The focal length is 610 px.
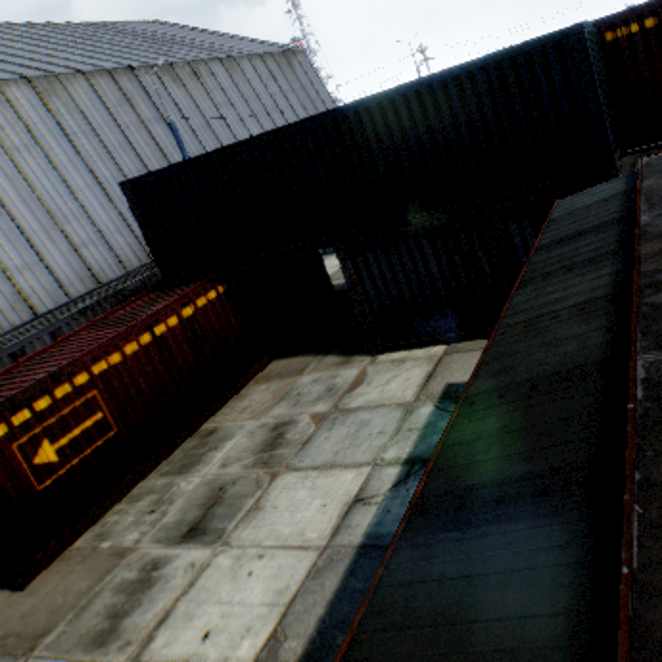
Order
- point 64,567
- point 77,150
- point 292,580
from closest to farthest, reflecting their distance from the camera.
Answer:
point 292,580, point 64,567, point 77,150

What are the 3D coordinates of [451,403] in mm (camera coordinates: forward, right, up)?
(11973, 2380, -1406)

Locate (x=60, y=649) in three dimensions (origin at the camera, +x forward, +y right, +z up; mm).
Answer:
(10159, -3785, -4517)

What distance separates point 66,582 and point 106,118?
23.4 m

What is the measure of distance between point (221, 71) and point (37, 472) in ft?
99.8

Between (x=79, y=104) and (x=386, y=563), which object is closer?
(x=386, y=563)

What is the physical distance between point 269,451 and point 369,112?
741 centimetres

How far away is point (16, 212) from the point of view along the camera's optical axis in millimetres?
25015

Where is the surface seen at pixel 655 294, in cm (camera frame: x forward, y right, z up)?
(415, 235, 25)

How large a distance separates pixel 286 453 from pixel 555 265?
7.91 meters

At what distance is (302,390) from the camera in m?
15.5

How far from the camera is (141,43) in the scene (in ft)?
127

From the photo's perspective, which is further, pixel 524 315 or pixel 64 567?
pixel 64 567

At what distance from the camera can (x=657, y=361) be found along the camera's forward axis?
3.39 metres

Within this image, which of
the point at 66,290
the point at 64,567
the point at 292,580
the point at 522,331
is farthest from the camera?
the point at 66,290

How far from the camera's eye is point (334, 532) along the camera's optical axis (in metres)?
9.89

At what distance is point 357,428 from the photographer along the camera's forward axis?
41.3ft

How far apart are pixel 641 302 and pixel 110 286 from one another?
21029 millimetres

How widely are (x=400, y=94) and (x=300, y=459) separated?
25.0 feet

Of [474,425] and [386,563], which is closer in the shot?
[386,563]

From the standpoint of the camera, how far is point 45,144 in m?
26.8

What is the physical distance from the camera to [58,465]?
1292 cm

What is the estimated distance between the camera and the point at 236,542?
10762 mm
